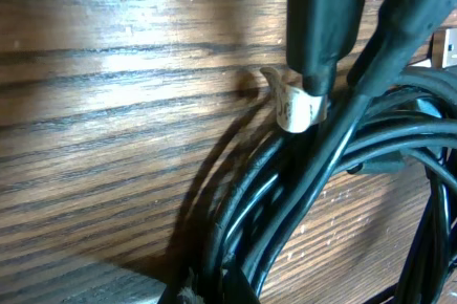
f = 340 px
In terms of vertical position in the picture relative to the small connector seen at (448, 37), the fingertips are further down.
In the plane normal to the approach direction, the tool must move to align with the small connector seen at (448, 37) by 8 centimetres right and 6 centimetres up.
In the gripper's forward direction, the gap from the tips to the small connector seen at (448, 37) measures 6 centimetres.
